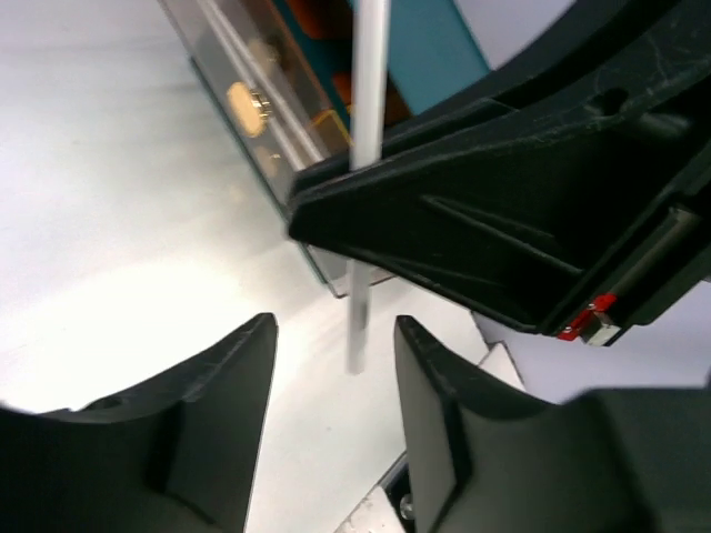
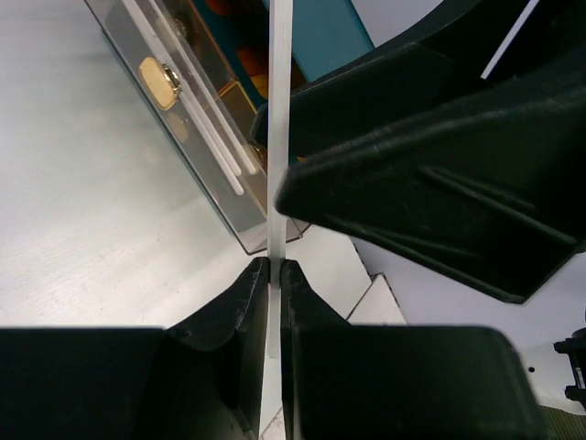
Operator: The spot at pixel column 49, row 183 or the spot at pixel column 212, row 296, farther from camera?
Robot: My answer is the spot at pixel column 212, row 296.
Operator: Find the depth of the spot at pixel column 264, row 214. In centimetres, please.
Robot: 47.6 cm, roughly.
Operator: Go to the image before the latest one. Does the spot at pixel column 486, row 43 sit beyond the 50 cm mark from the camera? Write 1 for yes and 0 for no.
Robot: 1
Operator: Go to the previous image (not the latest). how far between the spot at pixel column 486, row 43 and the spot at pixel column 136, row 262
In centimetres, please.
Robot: The distance is about 58.2 cm.
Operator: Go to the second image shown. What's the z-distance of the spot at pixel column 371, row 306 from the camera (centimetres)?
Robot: 74.5 cm from the camera.
